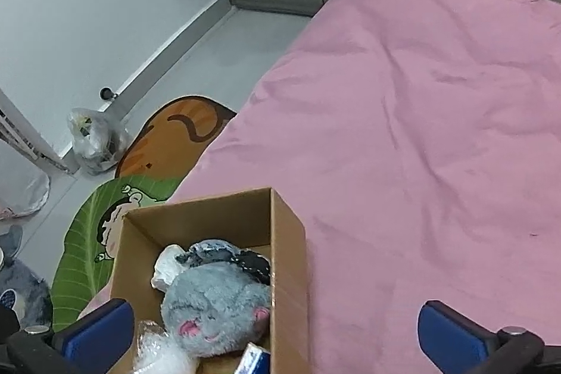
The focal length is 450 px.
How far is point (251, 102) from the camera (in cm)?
57.8
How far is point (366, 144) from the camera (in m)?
0.48
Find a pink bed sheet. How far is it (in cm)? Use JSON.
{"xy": [491, 153], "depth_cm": 41.9}
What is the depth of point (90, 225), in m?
1.19
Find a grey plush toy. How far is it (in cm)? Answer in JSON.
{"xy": [217, 309], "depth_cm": 34.7}
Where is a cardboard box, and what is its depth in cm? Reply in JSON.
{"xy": [256, 220], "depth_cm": 40.1}
